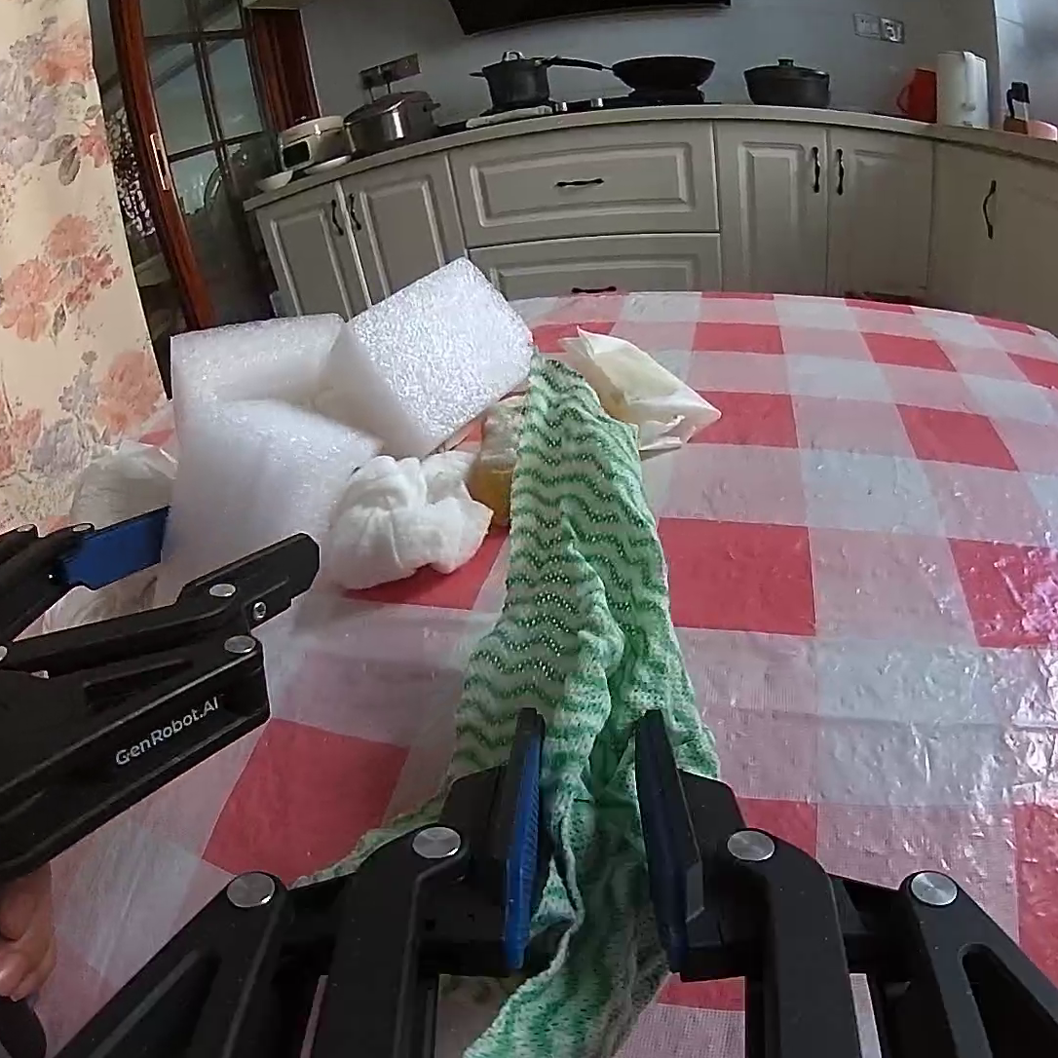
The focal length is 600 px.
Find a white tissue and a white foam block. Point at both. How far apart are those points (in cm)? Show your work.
White tissue: at (407, 513), depth ≈ 19.7 cm
White foam block: at (418, 363), depth ≈ 20.7 cm
Difference in the image plane ≈ 5.8 cm
Depth difference = 20.7 - 19.7 = 1.0 cm
Distance = sqrt(difference in the image plane^2 + depth difference^2) = sqrt(5.8^2 + 1.0^2) = 5.9 cm
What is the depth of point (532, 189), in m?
1.41
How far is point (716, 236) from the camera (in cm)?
139.4
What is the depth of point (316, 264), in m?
1.66
